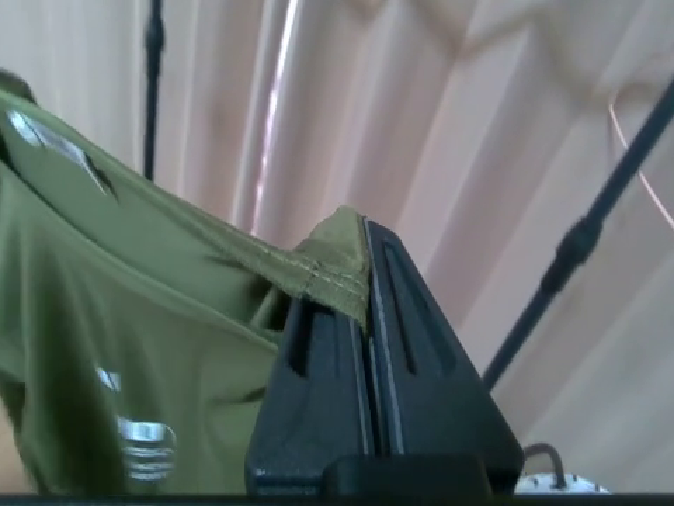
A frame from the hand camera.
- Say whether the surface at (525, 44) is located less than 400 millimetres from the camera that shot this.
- No
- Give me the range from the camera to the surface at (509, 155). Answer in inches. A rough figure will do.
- About 28 inches from the camera.
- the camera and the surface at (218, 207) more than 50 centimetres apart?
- Yes
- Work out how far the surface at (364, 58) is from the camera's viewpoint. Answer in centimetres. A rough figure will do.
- 78 centimetres from the camera.
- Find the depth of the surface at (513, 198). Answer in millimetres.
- Estimated at 745 millimetres.
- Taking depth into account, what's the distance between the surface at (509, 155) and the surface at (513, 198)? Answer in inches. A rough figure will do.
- That's roughly 3 inches.
